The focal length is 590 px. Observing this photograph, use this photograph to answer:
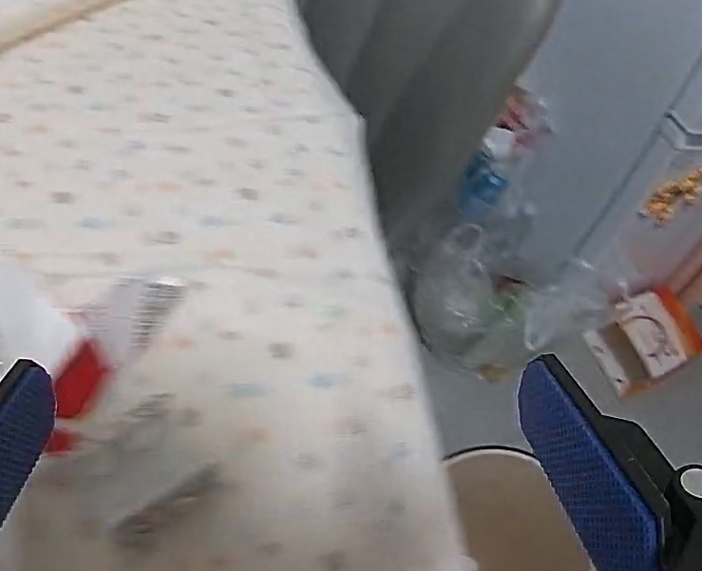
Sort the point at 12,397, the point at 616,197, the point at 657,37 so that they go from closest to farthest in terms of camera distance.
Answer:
the point at 12,397 < the point at 657,37 < the point at 616,197

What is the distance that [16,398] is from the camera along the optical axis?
0.291ft

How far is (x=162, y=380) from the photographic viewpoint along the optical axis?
0.689 feet

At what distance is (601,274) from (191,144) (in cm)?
93.1

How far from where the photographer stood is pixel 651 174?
0.942m

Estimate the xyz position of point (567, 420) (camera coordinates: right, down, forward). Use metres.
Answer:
(0.038, 0.024, 0.095)

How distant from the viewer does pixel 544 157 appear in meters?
1.181

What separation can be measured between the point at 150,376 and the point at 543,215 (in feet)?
3.707

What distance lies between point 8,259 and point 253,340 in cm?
10.1

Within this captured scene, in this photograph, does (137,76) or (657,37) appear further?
(657,37)

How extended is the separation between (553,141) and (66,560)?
46.68 inches

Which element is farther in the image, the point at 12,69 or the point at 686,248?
the point at 686,248

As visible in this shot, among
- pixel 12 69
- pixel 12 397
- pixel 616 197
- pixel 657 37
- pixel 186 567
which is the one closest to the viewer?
pixel 12 397

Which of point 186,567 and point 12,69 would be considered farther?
point 12,69

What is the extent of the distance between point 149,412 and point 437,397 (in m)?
0.969

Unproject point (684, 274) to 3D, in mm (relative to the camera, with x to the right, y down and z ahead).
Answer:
(859, 0, 1329)

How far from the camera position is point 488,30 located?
1.854 feet

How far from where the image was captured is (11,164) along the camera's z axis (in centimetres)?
24.6

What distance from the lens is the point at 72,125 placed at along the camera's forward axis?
0.273 metres

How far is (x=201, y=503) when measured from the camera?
7.35 inches

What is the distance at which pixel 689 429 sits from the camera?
1.239 metres

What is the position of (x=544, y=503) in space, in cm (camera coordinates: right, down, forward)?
(22.2, 25.1, 60.8)

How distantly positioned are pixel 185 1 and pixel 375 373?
0.313 metres
